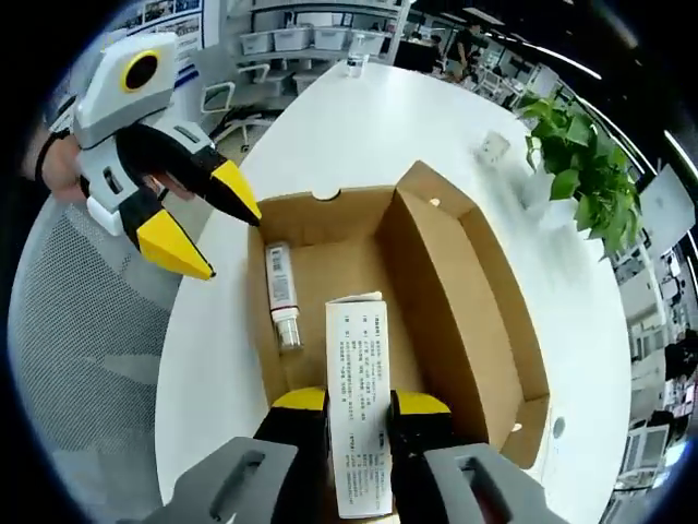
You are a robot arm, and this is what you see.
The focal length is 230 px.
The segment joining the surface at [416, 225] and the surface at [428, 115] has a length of 588mm.
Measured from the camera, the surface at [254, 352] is 221mm away.
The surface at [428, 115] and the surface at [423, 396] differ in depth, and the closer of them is the surface at [423, 396].
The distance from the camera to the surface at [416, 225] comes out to 212mm.
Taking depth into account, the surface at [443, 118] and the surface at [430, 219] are 585mm apart.
